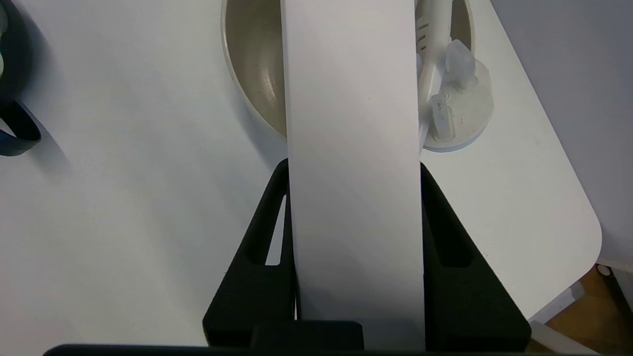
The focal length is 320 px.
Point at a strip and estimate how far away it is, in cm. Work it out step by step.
Location: (353, 123)
Edge pixels: (289, 177), (419, 172)
Span in the image = √((419 − 289)² + (177 − 172)²) = 130 px
Real span ≈ 3.2 cm
Distance = focal length × real span ÷ span in the image = 320 × 3.2 ÷ 130 = 7.9 cm
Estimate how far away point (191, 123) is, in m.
0.188
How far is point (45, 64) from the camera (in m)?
0.168
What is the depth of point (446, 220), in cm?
9.6
